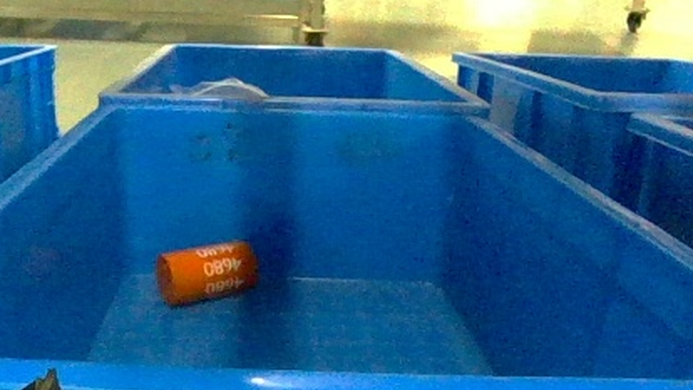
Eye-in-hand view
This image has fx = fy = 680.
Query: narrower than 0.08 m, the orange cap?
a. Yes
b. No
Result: a.
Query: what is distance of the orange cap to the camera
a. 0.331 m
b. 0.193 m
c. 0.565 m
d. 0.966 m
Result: c.
